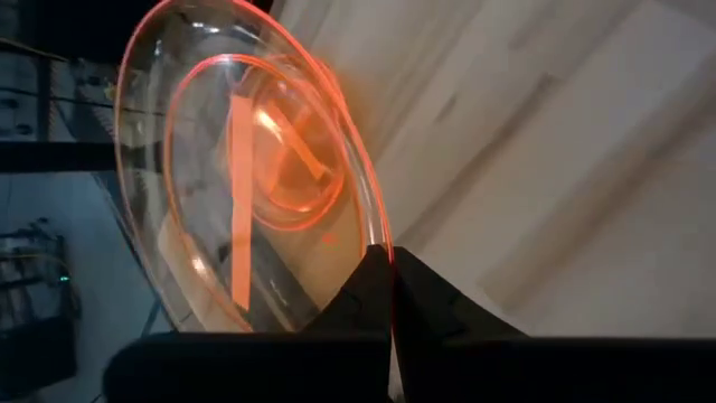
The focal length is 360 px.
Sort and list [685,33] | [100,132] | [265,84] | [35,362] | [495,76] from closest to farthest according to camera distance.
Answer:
[265,84]
[685,33]
[495,76]
[100,132]
[35,362]

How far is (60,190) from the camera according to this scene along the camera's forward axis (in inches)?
129.65

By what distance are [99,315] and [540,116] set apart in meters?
3.81

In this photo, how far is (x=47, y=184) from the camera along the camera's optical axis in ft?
11.34

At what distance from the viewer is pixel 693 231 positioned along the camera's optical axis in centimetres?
18.1

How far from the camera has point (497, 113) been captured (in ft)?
0.75

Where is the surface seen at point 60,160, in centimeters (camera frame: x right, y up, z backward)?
(-132.7, 19.6, -158.4)

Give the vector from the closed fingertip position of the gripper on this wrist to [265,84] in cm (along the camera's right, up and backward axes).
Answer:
(-5.1, 7.0, -4.5)

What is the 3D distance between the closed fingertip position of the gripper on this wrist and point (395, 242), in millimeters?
176

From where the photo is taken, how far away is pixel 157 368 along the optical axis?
0.111 ft

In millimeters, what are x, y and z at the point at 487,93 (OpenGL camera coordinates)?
(81, 72, -232)

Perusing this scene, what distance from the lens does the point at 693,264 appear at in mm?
182

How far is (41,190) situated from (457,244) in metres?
4.65

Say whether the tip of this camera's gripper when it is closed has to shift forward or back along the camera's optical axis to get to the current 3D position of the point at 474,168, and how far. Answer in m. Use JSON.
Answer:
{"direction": "forward", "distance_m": 0.132}

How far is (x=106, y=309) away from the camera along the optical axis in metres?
2.94

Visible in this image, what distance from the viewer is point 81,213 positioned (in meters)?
3.05

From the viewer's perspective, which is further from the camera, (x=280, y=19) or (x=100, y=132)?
(x=100, y=132)

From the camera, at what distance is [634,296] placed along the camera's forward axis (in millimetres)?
197

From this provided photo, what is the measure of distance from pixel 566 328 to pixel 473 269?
0.212ft

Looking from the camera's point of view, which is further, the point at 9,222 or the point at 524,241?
the point at 9,222

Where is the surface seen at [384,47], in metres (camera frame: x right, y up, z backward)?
(0.018, 0.119, -0.272)

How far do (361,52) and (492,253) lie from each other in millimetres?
181

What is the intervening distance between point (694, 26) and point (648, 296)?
0.449ft

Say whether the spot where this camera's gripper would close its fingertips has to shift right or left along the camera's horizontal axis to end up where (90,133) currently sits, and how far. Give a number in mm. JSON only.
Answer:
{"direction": "left", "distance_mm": 2070}

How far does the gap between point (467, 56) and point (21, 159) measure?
189.9 cm

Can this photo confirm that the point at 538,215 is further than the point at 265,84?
Yes

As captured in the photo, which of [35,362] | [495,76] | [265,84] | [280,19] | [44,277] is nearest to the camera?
[265,84]
